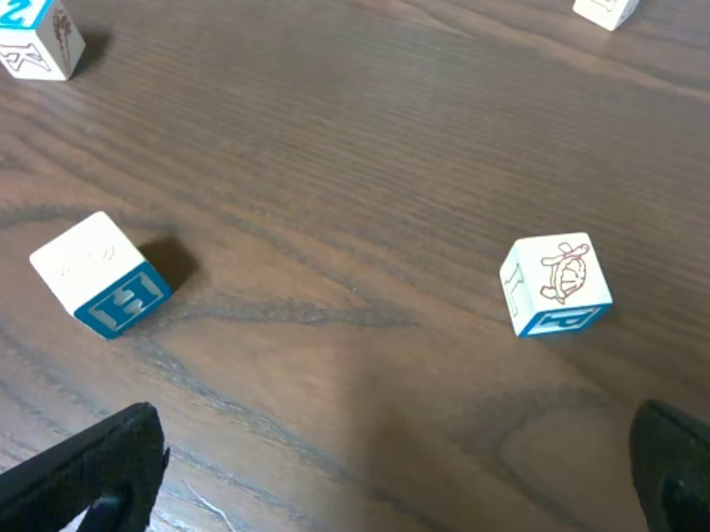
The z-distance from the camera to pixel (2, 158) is 23.8cm.
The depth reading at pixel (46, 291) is 20.6cm.
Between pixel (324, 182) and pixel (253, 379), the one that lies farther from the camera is pixel (324, 182).
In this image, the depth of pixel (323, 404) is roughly 18.2cm.
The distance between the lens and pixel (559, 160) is 23.1cm.
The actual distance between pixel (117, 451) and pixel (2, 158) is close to 21.2cm.
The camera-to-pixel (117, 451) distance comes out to 8.8cm.
